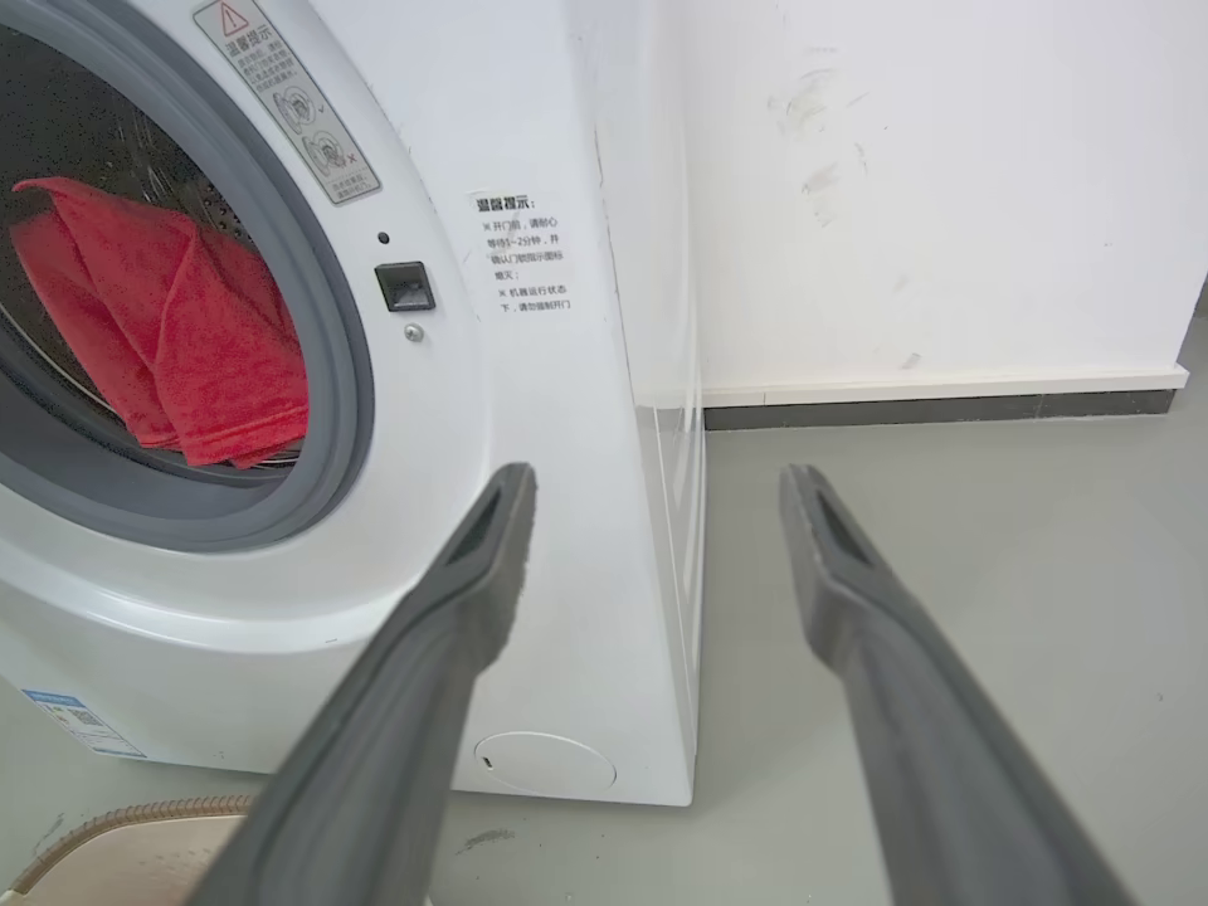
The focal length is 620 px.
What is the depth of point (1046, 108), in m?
0.686
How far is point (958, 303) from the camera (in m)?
0.835
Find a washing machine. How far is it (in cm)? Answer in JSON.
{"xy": [424, 146], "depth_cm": 22.4}
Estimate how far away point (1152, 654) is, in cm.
59.1
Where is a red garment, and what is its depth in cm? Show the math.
Pixel: (161, 297)
Edges: (100, 191), (257, 461)
Size in pixels = sqrt((257 - 100)^2 + (461 - 191)^2) = 312 px
Physical size ≈ 17.2 cm
Depth = focal length * physical size / size in pixels = 620 * 17.2 / 312 = 34.2 cm
